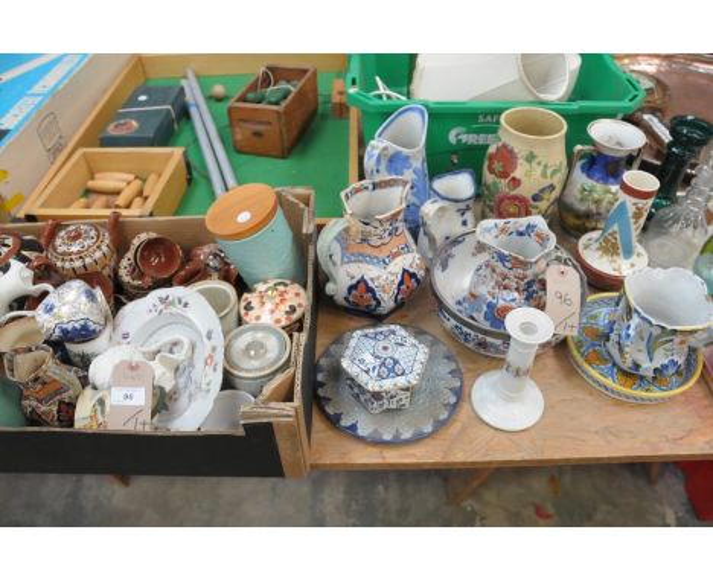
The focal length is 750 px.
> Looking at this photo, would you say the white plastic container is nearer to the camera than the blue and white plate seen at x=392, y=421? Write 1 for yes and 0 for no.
0
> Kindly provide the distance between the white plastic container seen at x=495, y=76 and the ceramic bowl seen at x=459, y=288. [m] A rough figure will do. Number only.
0.4
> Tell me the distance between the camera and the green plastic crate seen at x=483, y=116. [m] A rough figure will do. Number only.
1.4
